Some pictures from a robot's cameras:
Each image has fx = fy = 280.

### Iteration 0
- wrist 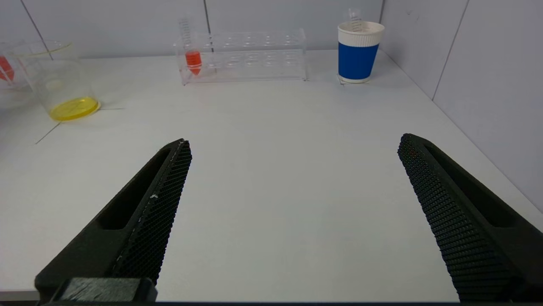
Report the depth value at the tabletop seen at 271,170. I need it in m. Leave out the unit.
0.326

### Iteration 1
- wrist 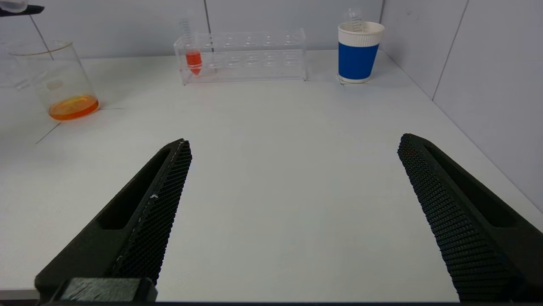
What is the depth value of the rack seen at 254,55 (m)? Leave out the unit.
0.581
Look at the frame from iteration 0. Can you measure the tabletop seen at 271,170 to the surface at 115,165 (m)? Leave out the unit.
0.195
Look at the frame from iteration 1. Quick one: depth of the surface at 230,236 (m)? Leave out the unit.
0.255
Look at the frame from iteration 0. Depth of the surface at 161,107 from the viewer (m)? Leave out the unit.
0.459
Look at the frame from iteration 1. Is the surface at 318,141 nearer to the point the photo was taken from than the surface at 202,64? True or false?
true
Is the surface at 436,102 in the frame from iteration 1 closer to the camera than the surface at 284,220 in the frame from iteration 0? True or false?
false
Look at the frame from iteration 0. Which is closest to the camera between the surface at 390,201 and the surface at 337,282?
surface at 337,282
